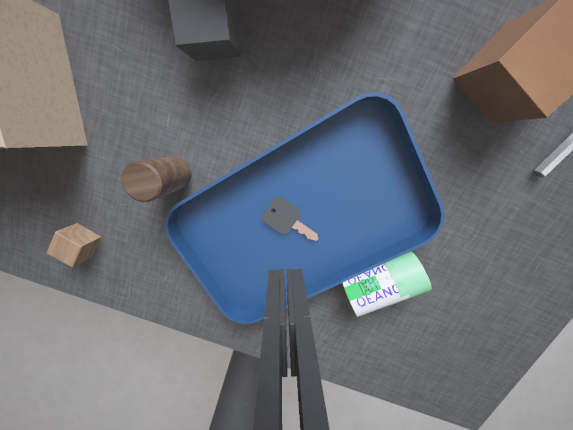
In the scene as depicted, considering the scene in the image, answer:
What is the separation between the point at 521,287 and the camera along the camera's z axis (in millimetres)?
227

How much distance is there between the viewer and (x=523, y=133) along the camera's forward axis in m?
0.192

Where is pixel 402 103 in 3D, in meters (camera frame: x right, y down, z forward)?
(0.085, -0.081, 0.190)

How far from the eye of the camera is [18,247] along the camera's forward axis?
23.8 centimetres

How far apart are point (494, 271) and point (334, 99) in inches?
7.84

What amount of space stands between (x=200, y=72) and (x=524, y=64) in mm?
199

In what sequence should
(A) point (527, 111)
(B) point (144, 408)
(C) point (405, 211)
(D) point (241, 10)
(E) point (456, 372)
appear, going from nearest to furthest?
(A) point (527, 111) → (D) point (241, 10) → (C) point (405, 211) → (E) point (456, 372) → (B) point (144, 408)

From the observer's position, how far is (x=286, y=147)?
0.199 metres

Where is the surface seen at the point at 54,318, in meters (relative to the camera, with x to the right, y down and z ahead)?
(-1.199, 0.534, 1.342)

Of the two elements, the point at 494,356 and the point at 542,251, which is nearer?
the point at 542,251

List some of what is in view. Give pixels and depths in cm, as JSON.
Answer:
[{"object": "block", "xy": [73, 245], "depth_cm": 20.9}, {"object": "tray", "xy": [336, 195], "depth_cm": 20.8}, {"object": "battery", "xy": [388, 284], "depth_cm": 19.8}, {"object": "cube", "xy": [524, 65], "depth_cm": 14.2}, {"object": "cylinder", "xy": [155, 177], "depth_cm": 16.2}, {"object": "key", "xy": [286, 218], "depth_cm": 21.2}]

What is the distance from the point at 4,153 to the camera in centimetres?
21.4

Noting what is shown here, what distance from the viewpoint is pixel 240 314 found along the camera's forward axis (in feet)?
0.766

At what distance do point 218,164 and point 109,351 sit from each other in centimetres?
166.5

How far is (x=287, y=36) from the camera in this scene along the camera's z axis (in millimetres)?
181

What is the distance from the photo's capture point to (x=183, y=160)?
8.04 inches

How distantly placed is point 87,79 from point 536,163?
1.132ft

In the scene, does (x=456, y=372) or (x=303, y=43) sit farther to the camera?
(x=456, y=372)
